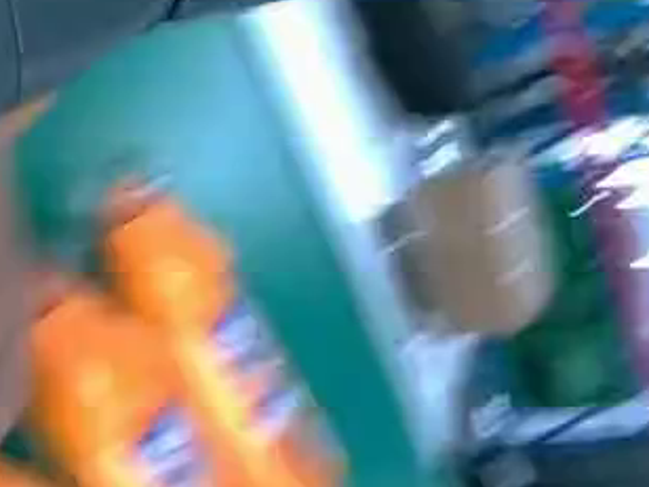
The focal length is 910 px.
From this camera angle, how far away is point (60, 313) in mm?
474

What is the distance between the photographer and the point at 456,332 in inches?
42.87

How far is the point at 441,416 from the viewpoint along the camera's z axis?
42.77 inches

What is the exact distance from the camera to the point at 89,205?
22.18 inches

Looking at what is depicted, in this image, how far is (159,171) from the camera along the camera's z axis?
63.8 cm

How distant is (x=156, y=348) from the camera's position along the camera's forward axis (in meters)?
0.524

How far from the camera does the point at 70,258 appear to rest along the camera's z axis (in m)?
0.538

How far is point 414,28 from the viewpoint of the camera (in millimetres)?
1038
